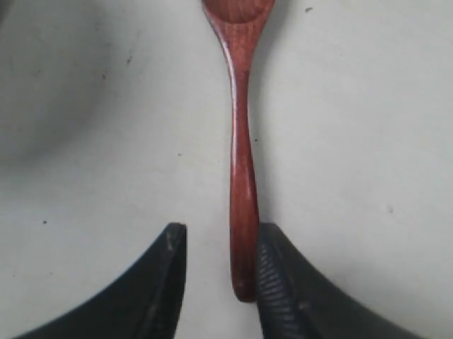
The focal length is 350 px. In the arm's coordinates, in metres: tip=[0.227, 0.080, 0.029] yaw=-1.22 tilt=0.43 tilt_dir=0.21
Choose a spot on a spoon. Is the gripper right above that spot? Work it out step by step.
Spoon: at (238, 20)
Spot straight below the gripper: (216, 229)
Gap right in the picture ≈ 0.008 m
Gap up in the picture ≈ 0.099 m
Picture right, in the arm's axes = (cos(yaw), sin(yaw)) = (cos(-1.22), sin(-1.22)) = (0.344, -0.939)
Picture up, in the arm's axes = (-sin(yaw), cos(yaw)) = (0.939, 0.344)
Move = gap right × picture right + gap up × picture up = 0.008 × (0.344, -0.939) + 0.099 × (0.939, 0.344) = (0.096, 0.027) m
Goal = tip + move = (0.227, 0.080) + (0.096, 0.027) = (0.323, 0.107) m
Distance to move = √(0.096² + 0.027²) = 0.100 m
Lined up (within 0.02 m)? 0.100 ≥ 0.02, so no
